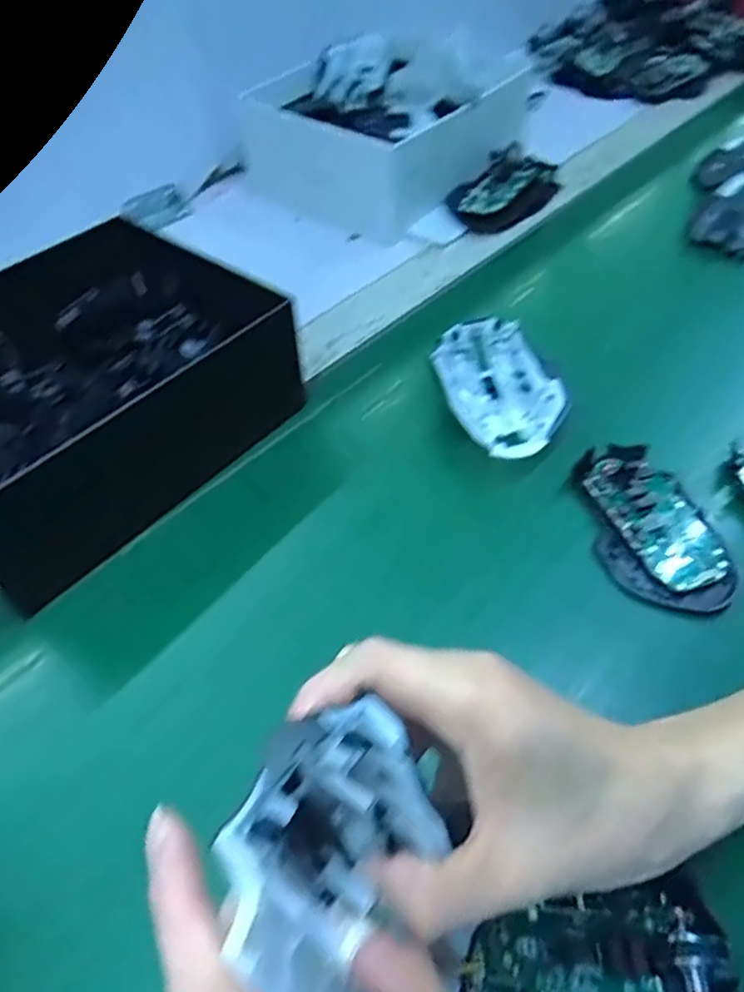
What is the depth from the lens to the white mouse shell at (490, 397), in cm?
44.6
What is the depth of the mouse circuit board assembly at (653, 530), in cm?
38.9
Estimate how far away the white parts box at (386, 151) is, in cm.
67.9
